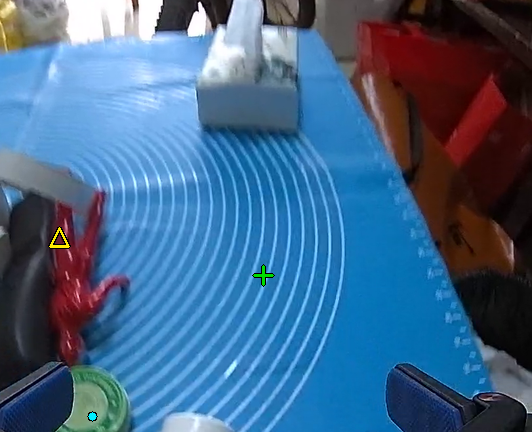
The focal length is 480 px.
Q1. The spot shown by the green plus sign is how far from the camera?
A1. 329 mm

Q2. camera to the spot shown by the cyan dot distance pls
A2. 229 mm

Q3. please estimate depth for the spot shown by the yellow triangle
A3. 304 mm

